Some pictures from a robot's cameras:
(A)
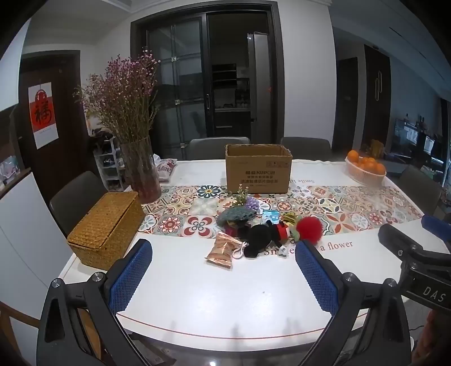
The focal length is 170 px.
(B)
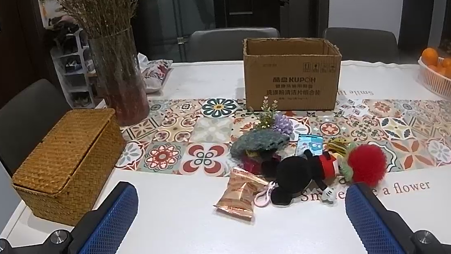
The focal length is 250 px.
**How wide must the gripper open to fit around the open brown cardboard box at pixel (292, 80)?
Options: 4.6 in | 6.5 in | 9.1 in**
9.1 in

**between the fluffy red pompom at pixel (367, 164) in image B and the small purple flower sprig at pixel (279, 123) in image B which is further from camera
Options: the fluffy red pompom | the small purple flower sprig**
the small purple flower sprig

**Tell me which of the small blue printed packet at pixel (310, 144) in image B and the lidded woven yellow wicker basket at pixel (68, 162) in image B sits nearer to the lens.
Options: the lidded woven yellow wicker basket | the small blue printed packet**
the lidded woven yellow wicker basket

